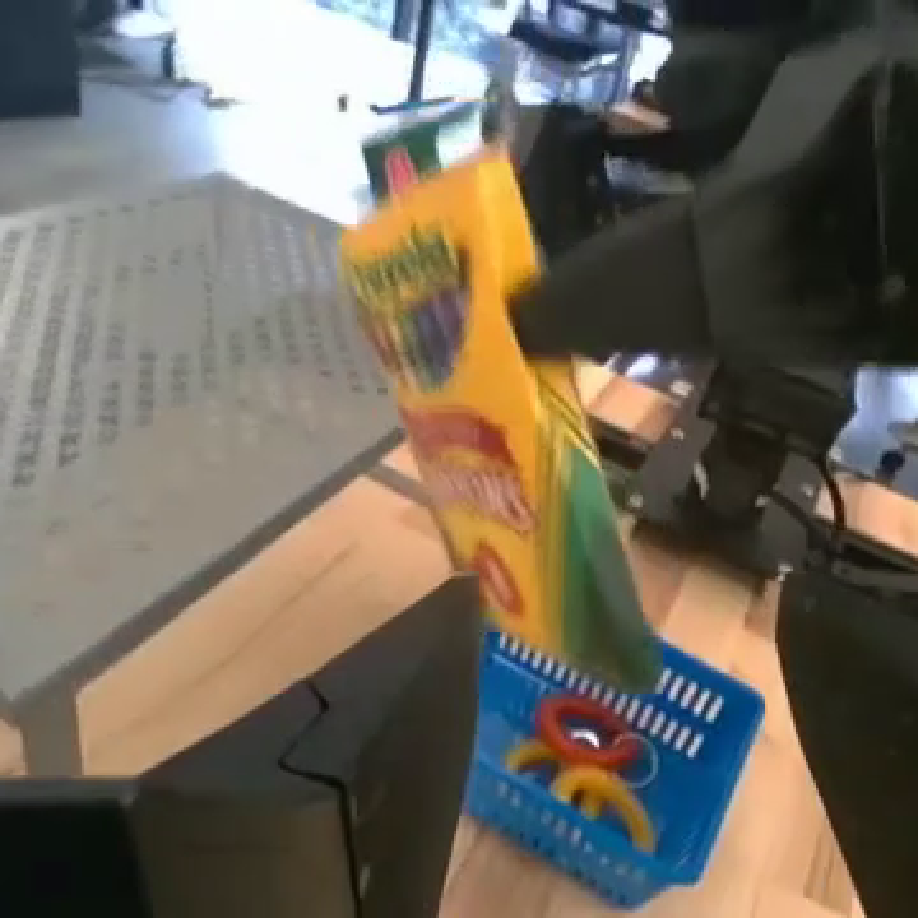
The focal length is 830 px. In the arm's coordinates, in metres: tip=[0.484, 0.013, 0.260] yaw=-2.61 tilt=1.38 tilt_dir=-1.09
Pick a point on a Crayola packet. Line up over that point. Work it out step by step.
Crayola packet: pixel (434, 258)
Spot straight below the gripper: below the picture
Gap right in the picture ≈ -0.040 m
Gap up in the picture ≈ 0.063 m
Picture right, in the arm's axes = (cos(yaw), sin(yaw)) = (cos(-2.61), sin(-2.61)) = (-0.862, -0.507)
Picture up, in the arm's axes = (-sin(yaw), cos(yaw)) = (0.507, -0.862)
Move = gap right * picture right + gap up * picture up = -0.040 * (-0.862, -0.507) + 0.063 * (0.507, -0.862) = (0.066, -0.034) m
Goal = tip + move = (0.484, 0.013) + (0.066, -0.034) = (0.550, -0.021) m
Length of the move = sqrt(0.066^2 + (-0.034)^2) = 0.074 m
Lined up to begin with (within 0.02 m)? 0.074 >= 0.02, so no
